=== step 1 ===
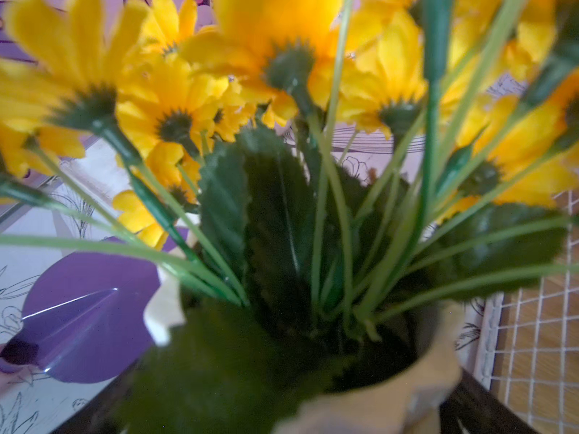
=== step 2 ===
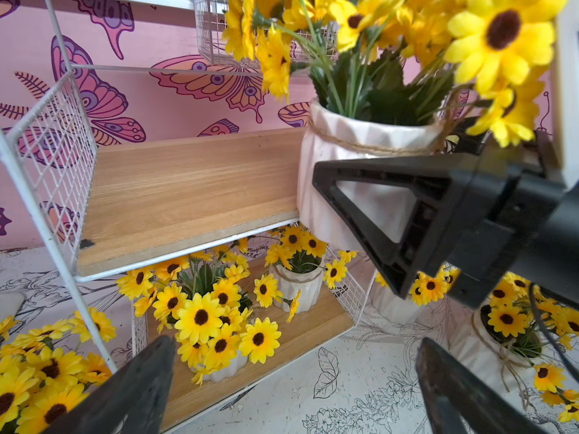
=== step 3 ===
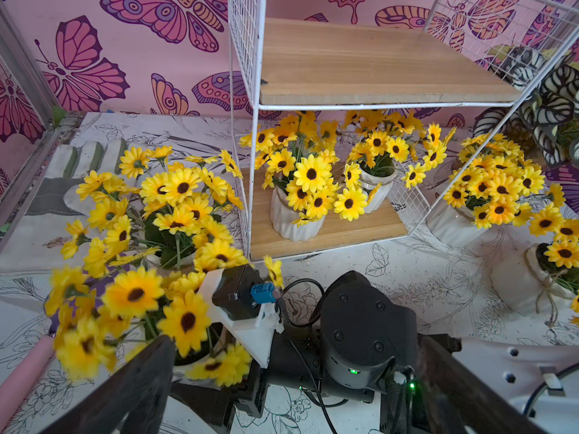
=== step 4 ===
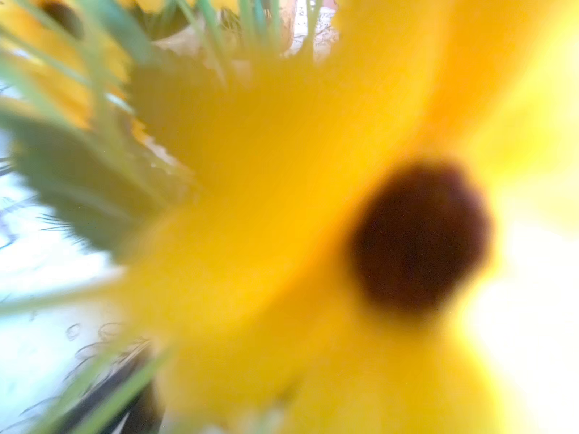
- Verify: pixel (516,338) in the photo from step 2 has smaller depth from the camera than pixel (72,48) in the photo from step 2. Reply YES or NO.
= YES
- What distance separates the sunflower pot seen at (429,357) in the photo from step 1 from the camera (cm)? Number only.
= 6
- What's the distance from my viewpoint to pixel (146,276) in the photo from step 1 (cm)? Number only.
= 15
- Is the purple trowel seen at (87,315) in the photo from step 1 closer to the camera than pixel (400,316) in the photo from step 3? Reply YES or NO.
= YES
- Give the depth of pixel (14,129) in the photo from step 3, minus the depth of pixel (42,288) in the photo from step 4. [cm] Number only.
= 35
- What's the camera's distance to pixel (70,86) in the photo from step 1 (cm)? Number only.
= 6
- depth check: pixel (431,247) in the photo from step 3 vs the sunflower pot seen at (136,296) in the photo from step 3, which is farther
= pixel (431,247) in the photo from step 3
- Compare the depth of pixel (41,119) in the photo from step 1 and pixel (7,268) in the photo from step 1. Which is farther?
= pixel (7,268) in the photo from step 1
